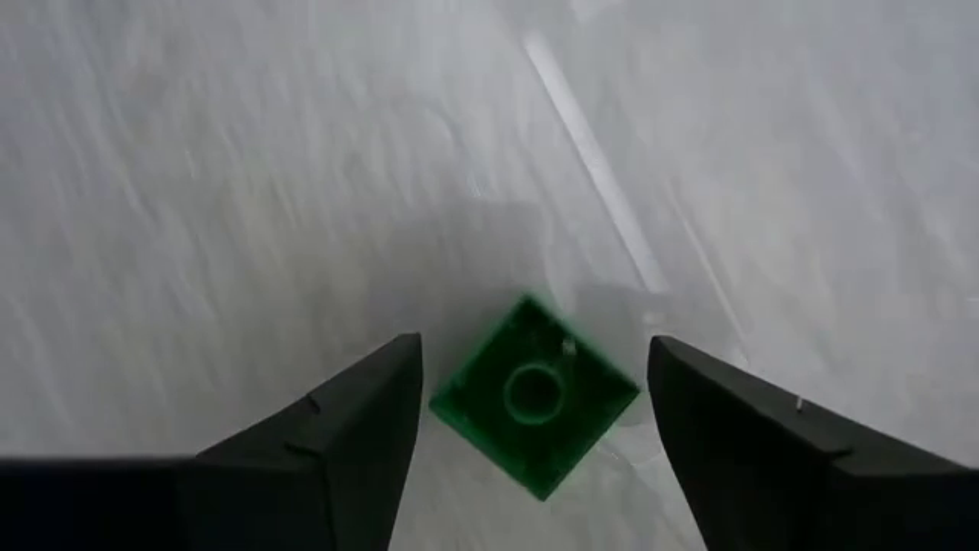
Q1. Relative to the gripper's current aim, how far over and up or down is the small green one-stud cube at (533, 395)? Report lengths in cm.
A1. 0.1 cm to the left, then 0.8 cm down

